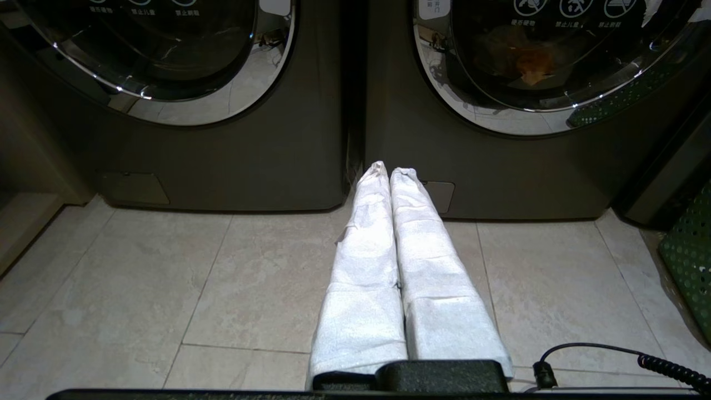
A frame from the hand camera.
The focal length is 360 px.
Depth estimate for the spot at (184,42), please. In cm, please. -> 66.2 centimetres
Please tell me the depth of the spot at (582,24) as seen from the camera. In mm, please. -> 612 millimetres
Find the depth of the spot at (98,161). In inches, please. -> 34.1 inches
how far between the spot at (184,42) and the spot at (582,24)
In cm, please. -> 70.2 centimetres
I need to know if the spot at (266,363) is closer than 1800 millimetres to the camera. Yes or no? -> yes
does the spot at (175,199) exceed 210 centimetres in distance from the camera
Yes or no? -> no
